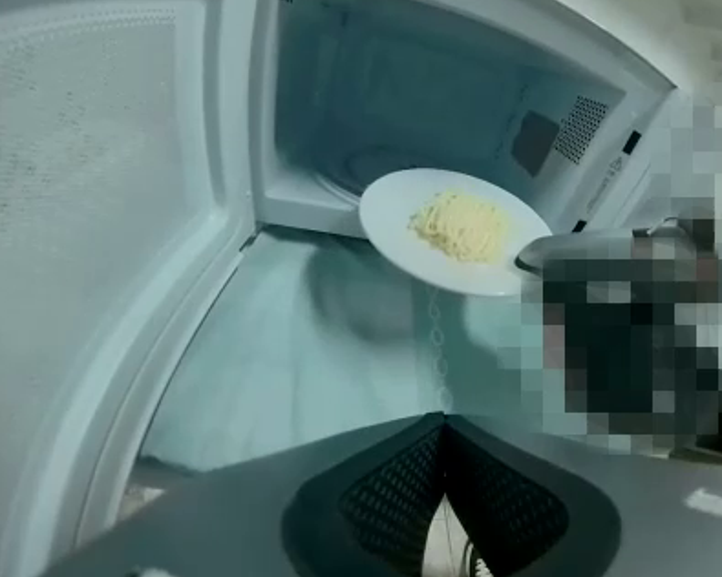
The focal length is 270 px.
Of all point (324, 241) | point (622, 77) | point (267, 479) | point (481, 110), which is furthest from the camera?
point (481, 110)

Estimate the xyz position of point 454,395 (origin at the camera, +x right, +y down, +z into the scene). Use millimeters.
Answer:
(62, 77, 180)

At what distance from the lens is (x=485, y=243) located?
6.88 inches

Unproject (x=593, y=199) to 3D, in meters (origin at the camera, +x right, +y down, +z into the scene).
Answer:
(0.217, -0.088, 0.195)

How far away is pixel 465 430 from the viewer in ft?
0.291

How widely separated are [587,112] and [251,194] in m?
0.317

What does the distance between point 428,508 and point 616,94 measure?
31.3 cm

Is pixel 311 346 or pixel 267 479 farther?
pixel 311 346

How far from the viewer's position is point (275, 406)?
6.42 inches

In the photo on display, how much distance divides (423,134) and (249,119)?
0.928 ft

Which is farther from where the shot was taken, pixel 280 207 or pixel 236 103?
pixel 280 207

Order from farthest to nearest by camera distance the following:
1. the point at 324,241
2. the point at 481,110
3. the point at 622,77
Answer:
the point at 481,110 → the point at 324,241 → the point at 622,77

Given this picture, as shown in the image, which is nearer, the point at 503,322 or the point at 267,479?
the point at 267,479

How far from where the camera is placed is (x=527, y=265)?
0.497ft

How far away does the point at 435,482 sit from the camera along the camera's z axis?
0.092m

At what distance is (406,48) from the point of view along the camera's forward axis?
30.2 centimetres

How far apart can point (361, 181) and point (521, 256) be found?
19.6 centimetres

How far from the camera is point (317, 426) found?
0.158 m

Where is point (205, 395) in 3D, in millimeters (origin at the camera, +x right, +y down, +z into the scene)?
(-95, 63, 160)

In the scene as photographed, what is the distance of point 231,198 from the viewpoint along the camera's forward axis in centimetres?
20.5

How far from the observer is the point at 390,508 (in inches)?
2.74

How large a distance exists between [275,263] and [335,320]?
79mm

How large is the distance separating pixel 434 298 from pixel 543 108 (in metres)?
0.275
